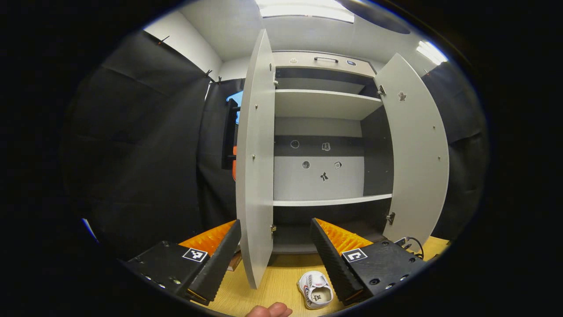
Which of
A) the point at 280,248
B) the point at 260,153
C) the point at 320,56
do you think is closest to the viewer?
the point at 260,153

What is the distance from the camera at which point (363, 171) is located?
0.65 m

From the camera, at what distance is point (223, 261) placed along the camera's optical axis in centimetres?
7.5

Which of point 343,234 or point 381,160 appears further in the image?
point 381,160

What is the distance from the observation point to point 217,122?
0.87 m

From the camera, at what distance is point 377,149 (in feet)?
1.71

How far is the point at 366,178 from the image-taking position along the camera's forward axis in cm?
61.4

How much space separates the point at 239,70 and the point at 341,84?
5.009ft

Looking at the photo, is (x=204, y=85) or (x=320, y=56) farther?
(x=204, y=85)

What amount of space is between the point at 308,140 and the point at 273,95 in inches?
12.73

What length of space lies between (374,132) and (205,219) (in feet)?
3.95

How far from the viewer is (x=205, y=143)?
33.22 inches

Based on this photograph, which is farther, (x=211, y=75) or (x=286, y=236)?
(x=211, y=75)

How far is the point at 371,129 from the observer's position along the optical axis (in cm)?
56.2

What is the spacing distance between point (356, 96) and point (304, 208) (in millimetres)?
604

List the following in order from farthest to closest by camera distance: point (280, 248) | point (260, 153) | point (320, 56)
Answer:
point (320, 56)
point (280, 248)
point (260, 153)

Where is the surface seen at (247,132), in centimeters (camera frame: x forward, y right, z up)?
(17.2, -4.1, 4.0)

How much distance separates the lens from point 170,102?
55.9 cm

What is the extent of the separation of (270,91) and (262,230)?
0.41 metres

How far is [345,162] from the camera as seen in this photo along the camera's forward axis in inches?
25.92

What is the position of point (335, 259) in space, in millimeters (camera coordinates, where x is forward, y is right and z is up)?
(67, 38, -77)

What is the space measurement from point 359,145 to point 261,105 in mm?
605

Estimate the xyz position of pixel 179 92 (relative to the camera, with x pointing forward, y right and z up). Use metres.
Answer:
(0.607, -0.625, 0.477)
